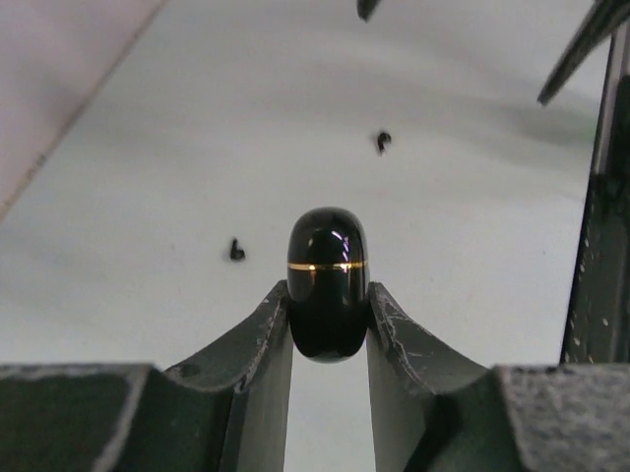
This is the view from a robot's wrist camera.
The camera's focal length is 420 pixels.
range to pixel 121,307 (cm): 50.5
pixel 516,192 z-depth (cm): 50.1
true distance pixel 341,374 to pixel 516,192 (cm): 30.0
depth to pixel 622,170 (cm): 48.2
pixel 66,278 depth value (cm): 53.2
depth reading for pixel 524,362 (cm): 42.1
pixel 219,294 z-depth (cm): 49.6
